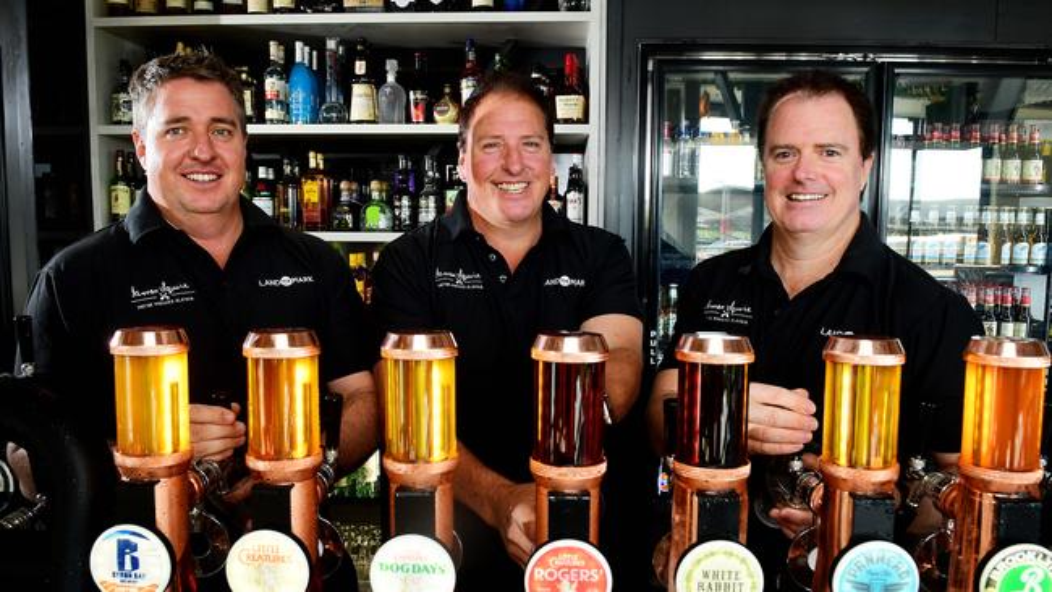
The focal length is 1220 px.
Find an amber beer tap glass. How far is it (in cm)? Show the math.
Position in the image: (285, 421)
Edges: (275, 329), (311, 563)
Span in pixels = sqrt((311 - 275)**2 + (563 - 329)**2) = 237 px
Real span ~ 29.8 cm
Depth = focal length * real span / span in pixels = 1220 * 29.8 / 237 = 153.4 cm
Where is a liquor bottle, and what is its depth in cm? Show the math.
Position in the image: (363, 88)
Edges: (360, 38), (364, 122)
Span in pixels = sqrt((364 - 360)**2 + (122 - 38)**2) = 84 px
Real span ~ 25.1 cm
Depth = focal length * real span / span in pixels = 1220 * 25.1 / 84 = 364.5 cm
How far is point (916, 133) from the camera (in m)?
3.936
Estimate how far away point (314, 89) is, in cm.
371.2
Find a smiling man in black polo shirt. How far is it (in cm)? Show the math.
Position in the image: (822, 290)
Edges: (784, 562), (813, 71)
Span in pixels = sqrt((813 - 784)**2 + (562 - 71)**2) = 492 px
Real span ~ 95.5 cm
Depth = focal length * real span / span in pixels = 1220 * 95.5 / 492 = 236.8 cm
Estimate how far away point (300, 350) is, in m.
1.511
